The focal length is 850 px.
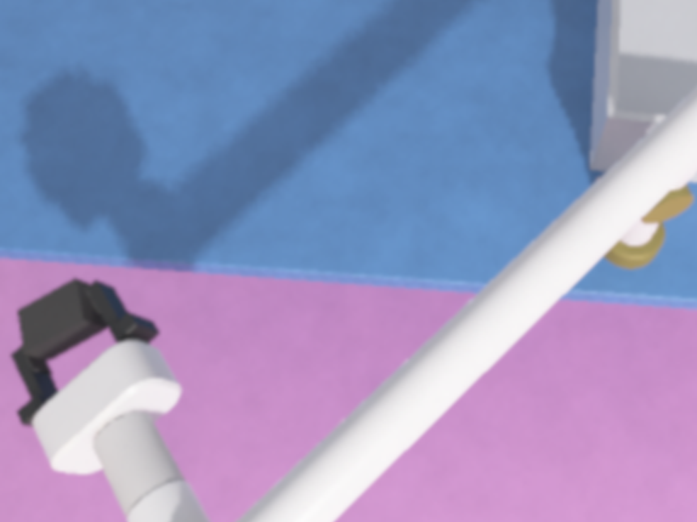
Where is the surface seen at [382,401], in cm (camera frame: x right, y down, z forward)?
(2.4, 9.2, 59.1)

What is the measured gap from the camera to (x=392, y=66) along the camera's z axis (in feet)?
3.47

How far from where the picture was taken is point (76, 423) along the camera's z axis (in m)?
0.64

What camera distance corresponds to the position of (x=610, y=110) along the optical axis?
87.2cm

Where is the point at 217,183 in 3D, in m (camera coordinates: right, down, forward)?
(-0.149, -0.091, 1.016)

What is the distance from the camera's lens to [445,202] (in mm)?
981

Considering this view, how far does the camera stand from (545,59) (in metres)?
1.04

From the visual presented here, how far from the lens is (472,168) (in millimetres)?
995

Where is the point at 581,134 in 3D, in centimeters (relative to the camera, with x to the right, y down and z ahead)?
(28.0, -15.1, 99.9)

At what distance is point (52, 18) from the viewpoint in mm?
1126

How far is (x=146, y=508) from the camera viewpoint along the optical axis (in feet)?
1.98

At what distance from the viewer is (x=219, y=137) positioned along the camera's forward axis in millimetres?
1039
